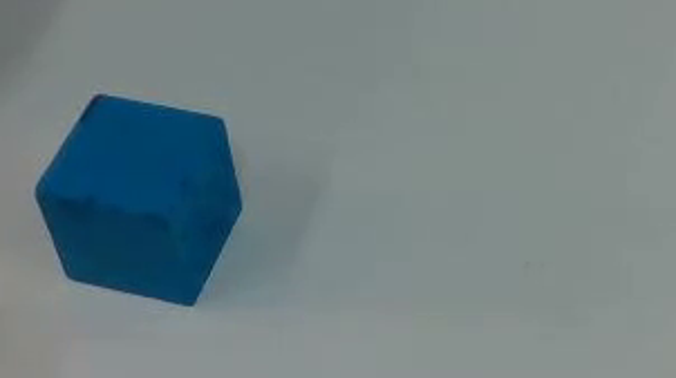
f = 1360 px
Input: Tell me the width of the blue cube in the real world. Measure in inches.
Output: The blue cube is approximately 2.8 in in width.
